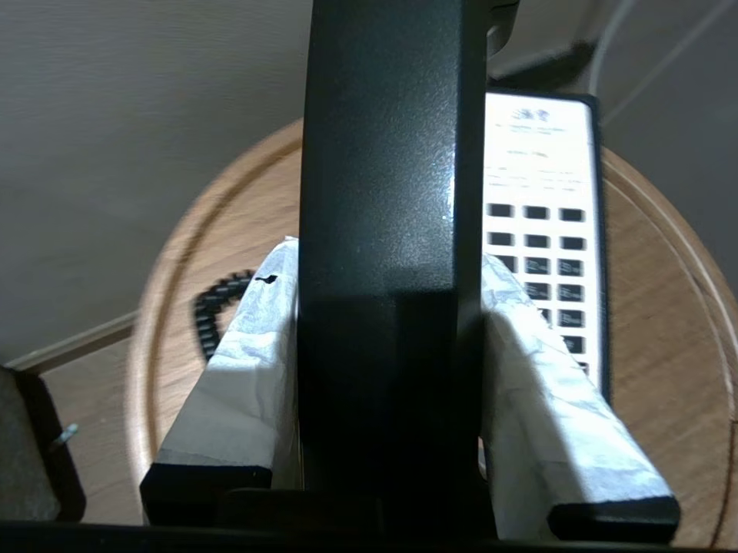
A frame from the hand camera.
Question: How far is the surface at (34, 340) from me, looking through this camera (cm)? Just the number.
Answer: 72.7

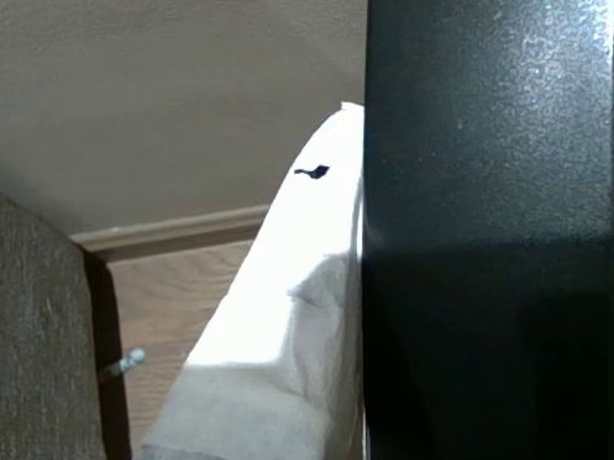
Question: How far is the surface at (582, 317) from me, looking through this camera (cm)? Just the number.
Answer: 8.3

